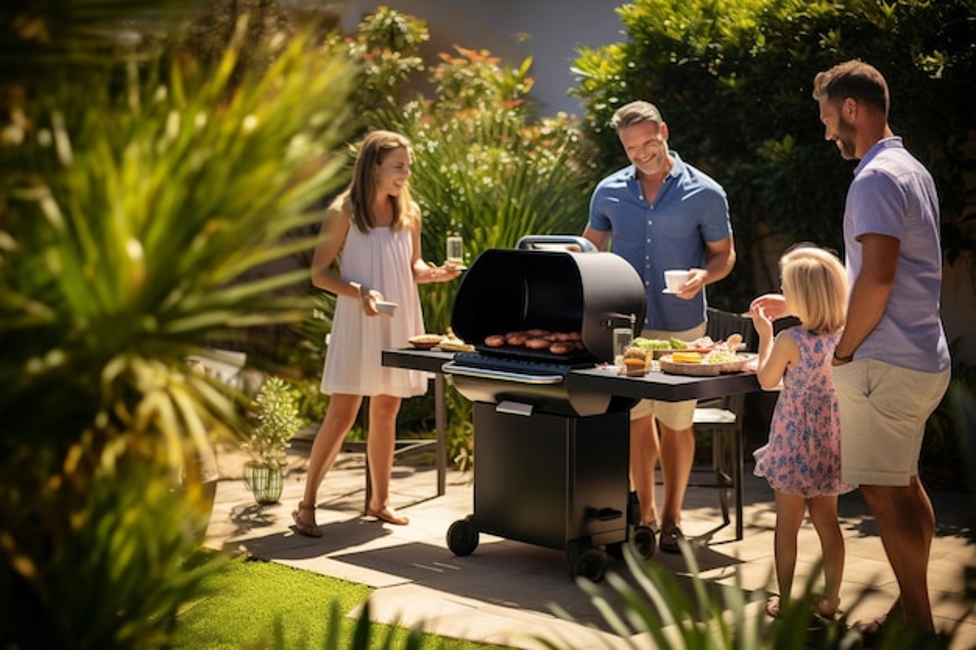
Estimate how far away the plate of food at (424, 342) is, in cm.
629.7
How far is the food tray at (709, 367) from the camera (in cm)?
531.2
